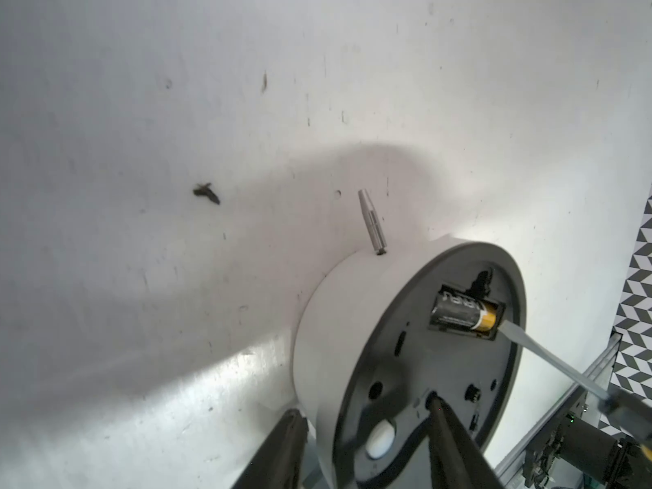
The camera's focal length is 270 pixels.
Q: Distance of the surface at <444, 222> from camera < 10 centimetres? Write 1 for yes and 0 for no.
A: 0
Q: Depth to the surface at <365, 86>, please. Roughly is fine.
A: 12 centimetres
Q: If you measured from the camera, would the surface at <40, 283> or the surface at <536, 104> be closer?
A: the surface at <40, 283>
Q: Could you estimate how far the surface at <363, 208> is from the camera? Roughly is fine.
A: 13 centimetres
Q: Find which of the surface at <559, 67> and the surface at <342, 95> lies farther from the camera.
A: the surface at <559, 67>
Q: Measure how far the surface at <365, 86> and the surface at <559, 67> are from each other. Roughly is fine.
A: 19 centimetres
